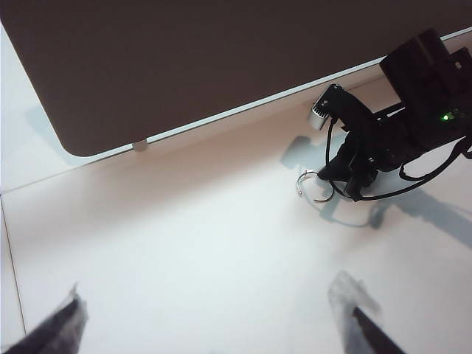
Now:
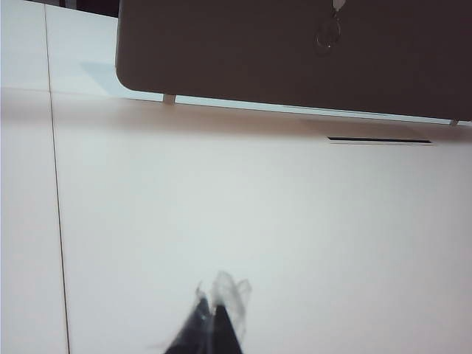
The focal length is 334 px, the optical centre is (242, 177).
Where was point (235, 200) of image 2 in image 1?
[245, 316]
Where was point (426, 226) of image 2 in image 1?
out of view
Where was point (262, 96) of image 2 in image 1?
[251, 97]
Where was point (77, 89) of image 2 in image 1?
[30, 173]
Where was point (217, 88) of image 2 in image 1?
[192, 112]
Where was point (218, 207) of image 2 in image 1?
[226, 340]
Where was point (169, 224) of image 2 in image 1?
out of view
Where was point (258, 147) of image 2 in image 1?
[259, 190]
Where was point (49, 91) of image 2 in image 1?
[1, 193]
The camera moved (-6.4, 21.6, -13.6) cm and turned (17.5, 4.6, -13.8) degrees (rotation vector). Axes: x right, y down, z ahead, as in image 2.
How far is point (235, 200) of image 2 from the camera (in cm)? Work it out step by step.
Same point in image 1: (245, 316)
Lens distortion: small
Without the rotation = (245, 316) rotated by (-17.5, -4.6, 13.8) degrees = (162, 451)
Parallax in y = 451 - 200 = 251 px
Pixels from centre = 451 - 177 = 274 px
Depth = (focal length * move down - pixels from centre * move ahead) / parallax = (334 * 21.6 - 274 * (-13.6)) / 251 = (7214.4 - (-3726.4)) / 251 = 10940.8 / 251 = 43.6 cm
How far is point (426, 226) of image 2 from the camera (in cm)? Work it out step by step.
Same point in image 1: out of view, so can't triangulate
Estimated depth ~ 51.1 cm
